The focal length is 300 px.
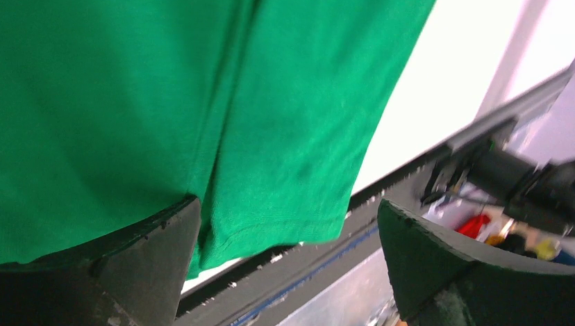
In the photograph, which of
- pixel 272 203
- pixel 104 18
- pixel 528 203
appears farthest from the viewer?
pixel 528 203

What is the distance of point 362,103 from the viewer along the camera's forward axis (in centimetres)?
18.8

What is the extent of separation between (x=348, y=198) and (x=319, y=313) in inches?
8.53

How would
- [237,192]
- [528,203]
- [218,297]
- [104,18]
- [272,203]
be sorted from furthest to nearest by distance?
[528,203]
[218,297]
[272,203]
[237,192]
[104,18]

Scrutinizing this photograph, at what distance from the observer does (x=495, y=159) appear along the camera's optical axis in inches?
14.53

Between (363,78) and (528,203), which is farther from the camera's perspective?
(528,203)

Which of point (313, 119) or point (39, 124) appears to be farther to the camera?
point (313, 119)

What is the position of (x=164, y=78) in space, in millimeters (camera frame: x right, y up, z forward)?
(-45, 31, 107)

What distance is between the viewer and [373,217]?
31.6cm

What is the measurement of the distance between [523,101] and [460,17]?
0.302 meters

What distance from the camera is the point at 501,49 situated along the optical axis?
0.278 meters

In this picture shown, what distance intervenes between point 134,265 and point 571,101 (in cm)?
71.7

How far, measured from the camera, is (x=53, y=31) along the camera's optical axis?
83mm

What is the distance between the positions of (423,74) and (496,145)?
9.71 inches

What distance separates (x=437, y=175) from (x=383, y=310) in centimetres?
42.4

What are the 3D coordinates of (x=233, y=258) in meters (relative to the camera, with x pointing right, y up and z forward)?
(-0.037, -0.063, 0.199)

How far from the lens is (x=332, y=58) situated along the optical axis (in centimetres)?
14.9

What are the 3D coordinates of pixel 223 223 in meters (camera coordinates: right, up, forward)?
(-0.037, -0.033, 0.169)

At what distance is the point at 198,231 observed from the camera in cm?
15.1

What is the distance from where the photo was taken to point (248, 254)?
0.676 ft

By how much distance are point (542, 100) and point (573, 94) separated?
11.2cm

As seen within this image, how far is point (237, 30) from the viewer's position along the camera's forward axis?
113 millimetres

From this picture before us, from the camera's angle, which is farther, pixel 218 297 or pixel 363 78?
pixel 218 297
